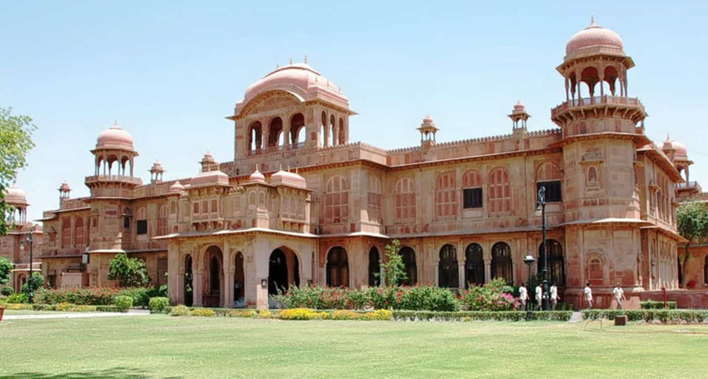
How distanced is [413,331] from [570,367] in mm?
9651

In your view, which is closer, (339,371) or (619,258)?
(339,371)

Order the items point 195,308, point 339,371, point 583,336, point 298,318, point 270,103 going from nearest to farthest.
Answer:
point 339,371 < point 583,336 < point 298,318 < point 195,308 < point 270,103

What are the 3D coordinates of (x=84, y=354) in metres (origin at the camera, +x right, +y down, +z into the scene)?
(-5.66, 3.48, 16.52)

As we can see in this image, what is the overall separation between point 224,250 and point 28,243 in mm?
34438

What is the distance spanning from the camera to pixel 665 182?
43250mm

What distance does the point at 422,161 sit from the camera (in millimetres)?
41406

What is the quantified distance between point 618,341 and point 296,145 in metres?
28.9

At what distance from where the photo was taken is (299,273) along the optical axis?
4150 cm

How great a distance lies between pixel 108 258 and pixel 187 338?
110 feet

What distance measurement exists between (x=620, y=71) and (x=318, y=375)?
2805 centimetres

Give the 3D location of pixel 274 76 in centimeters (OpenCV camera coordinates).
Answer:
(-463, -664, 4600)

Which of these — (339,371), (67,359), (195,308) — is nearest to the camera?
(339,371)

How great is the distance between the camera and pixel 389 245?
41.1m

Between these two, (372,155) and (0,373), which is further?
(372,155)

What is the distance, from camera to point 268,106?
46250 millimetres

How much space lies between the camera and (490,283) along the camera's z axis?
33125 millimetres

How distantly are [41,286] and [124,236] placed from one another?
438 inches

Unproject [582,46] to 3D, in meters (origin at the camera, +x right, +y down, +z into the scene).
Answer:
(10.50, -6.56, 36.06)

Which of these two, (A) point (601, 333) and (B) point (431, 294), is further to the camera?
(B) point (431, 294)

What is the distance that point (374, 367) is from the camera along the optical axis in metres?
13.7

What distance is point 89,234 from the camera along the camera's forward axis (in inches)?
2164

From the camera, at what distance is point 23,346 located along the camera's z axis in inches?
733
